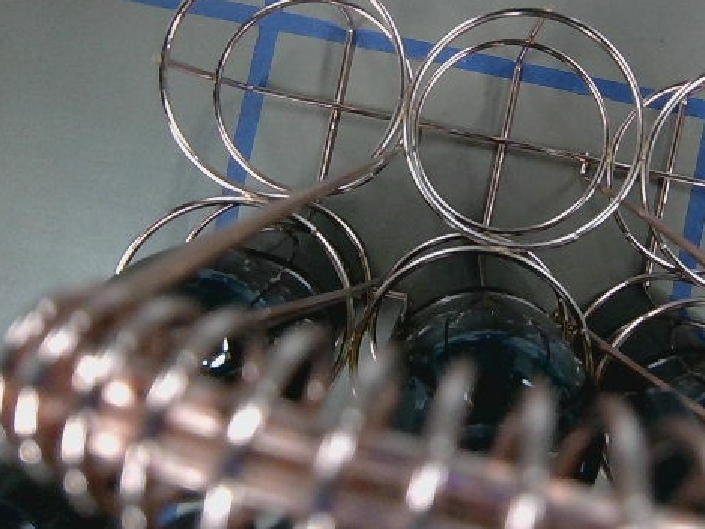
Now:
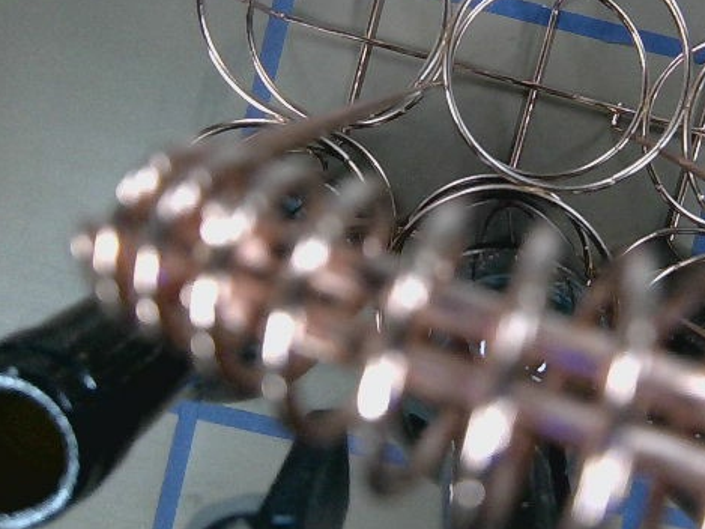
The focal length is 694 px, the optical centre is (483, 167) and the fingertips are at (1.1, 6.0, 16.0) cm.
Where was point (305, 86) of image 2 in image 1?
[278, 155]
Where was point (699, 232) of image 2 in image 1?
[673, 277]
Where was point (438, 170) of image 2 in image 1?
[414, 226]
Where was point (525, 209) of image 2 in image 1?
[498, 260]
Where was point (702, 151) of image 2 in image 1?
[673, 194]
